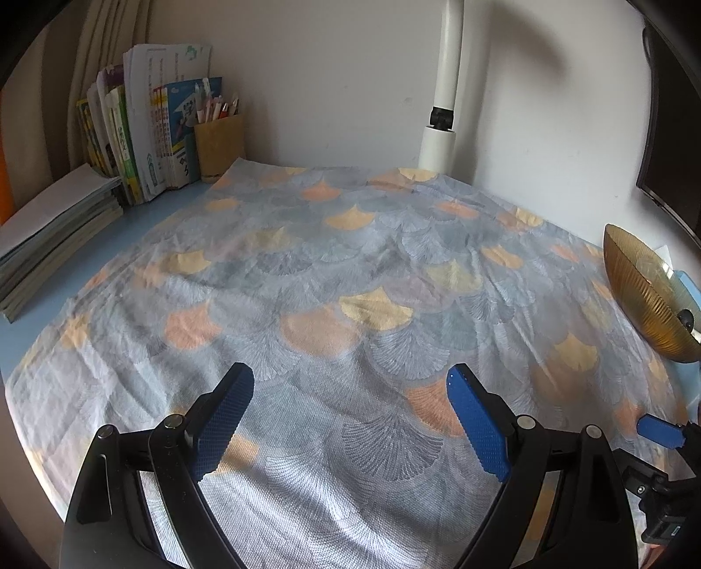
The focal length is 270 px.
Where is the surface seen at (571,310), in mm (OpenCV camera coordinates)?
(236, 18, 213)

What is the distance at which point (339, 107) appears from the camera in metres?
0.38

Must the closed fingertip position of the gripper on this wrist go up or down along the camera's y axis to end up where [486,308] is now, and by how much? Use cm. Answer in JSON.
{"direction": "up", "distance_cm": 2.1}

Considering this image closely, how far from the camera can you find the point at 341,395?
150 mm

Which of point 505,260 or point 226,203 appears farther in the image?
point 226,203

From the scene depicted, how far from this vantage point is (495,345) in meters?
0.18

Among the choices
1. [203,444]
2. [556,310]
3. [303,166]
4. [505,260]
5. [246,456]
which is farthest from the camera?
[303,166]

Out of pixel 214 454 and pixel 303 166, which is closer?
pixel 214 454

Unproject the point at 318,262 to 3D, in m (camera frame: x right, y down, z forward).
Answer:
(-0.026, -0.028, 0.244)

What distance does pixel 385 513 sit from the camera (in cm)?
9.8

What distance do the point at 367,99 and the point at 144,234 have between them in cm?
39.7

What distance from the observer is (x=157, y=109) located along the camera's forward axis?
11.50 inches

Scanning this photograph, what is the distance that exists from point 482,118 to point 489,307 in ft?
1.06

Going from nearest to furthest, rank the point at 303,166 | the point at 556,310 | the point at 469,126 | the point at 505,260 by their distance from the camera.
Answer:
1. the point at 556,310
2. the point at 505,260
3. the point at 469,126
4. the point at 303,166

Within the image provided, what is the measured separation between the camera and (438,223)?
289 millimetres

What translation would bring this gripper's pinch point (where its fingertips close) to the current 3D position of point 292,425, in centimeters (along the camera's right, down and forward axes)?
(-3.0, 3.8, 0.3)

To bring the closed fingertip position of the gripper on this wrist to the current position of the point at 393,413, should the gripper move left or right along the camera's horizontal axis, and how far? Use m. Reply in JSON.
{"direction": "right", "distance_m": 0.027}

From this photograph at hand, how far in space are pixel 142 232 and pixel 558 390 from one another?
492 millimetres

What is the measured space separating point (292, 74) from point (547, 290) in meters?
0.51

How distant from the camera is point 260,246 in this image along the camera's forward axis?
262 mm

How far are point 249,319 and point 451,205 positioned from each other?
0.909ft

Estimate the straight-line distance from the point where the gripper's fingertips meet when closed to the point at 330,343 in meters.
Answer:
0.05

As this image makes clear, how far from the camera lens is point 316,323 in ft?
0.62

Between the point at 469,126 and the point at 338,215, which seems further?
the point at 469,126

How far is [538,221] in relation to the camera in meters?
0.34

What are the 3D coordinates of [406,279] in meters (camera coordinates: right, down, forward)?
(0.052, -0.012, 0.234)

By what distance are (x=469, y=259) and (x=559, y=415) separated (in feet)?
0.60
